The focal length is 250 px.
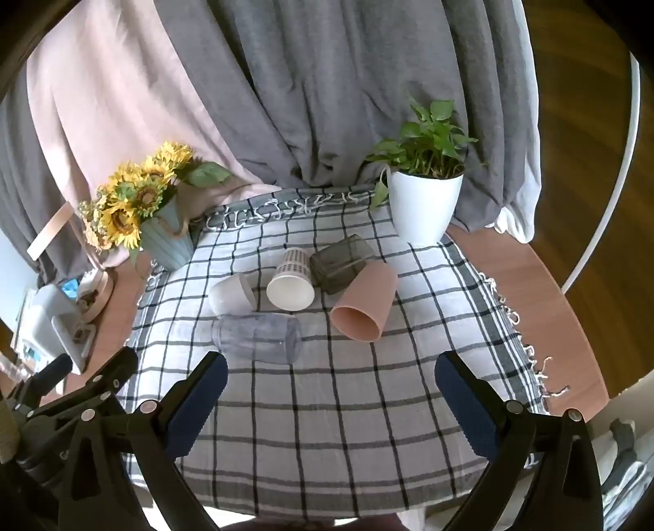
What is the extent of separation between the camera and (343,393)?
1.014ft

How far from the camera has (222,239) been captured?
56.8 cm

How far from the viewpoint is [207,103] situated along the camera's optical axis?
0.421 meters

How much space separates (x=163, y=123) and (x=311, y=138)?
0.337 m

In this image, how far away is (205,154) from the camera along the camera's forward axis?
1.544ft

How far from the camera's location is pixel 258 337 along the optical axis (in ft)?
1.223

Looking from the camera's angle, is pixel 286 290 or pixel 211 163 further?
pixel 211 163

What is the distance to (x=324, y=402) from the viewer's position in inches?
11.93

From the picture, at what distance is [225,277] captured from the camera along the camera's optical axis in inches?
18.89

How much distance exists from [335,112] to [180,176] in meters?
0.349

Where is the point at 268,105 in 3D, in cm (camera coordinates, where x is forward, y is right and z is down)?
(39.7, -12.3, -34.4)

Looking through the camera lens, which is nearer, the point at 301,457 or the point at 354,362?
the point at 301,457

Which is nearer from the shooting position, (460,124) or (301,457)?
(301,457)

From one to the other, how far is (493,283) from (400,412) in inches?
10.93

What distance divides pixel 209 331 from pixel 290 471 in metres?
0.267

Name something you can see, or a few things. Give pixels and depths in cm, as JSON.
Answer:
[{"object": "checked cloth", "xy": [327, 429], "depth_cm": 27.7}]

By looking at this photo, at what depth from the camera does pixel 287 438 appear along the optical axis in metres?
0.273

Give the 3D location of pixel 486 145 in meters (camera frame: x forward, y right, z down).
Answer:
(0.347, 0.285, -0.248)
